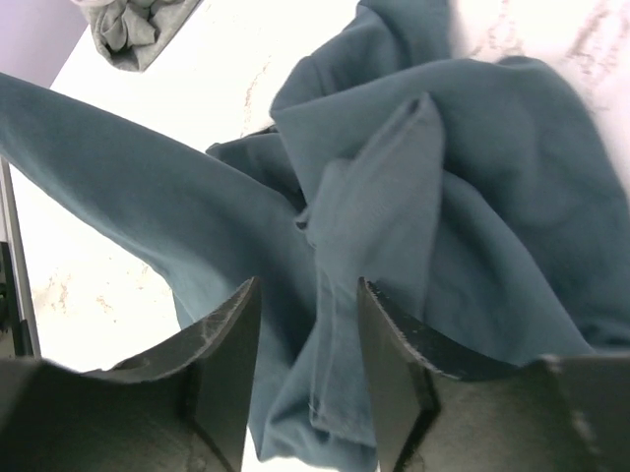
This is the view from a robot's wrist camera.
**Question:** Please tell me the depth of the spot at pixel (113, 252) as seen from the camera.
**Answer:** 42.8 centimetres.

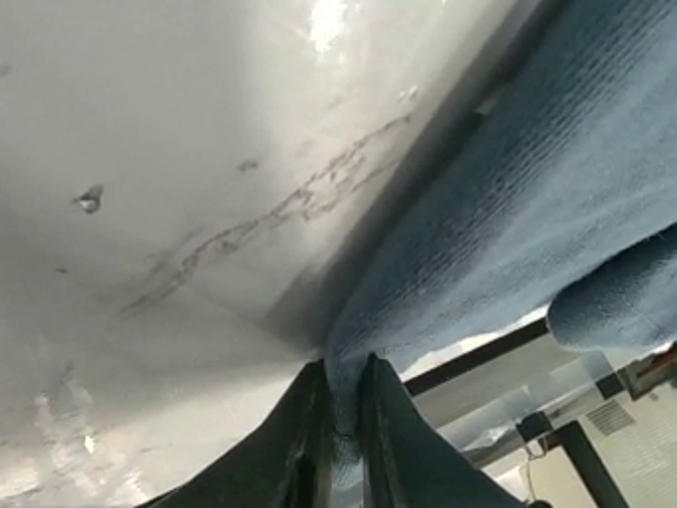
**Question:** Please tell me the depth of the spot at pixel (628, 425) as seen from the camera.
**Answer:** 418.0 centimetres.

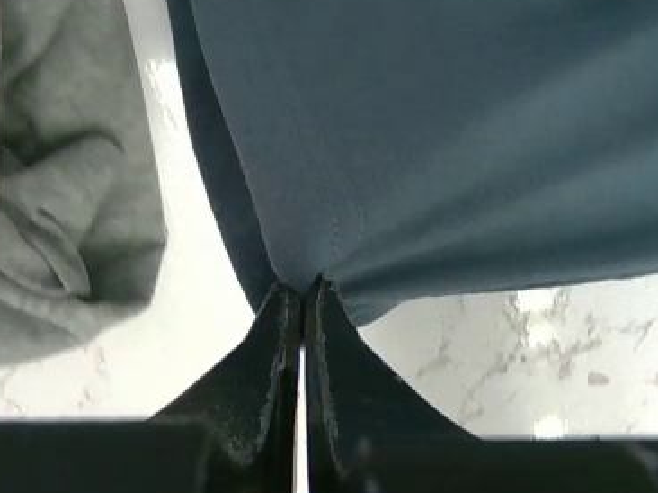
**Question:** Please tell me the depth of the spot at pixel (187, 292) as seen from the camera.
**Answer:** 28.3 centimetres.

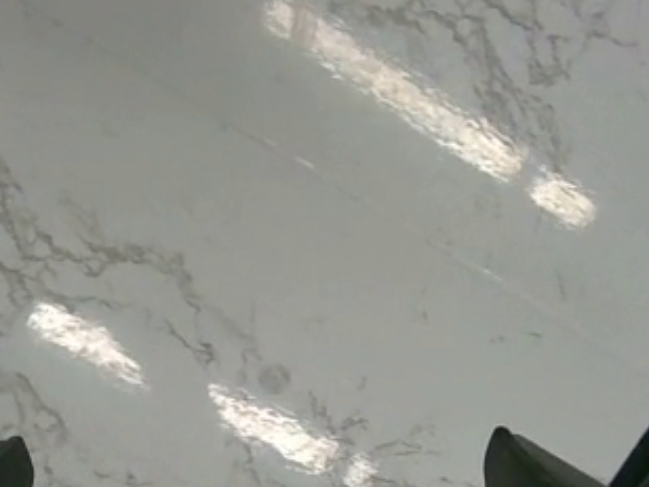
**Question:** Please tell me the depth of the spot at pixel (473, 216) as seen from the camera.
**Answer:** 34.6 centimetres.

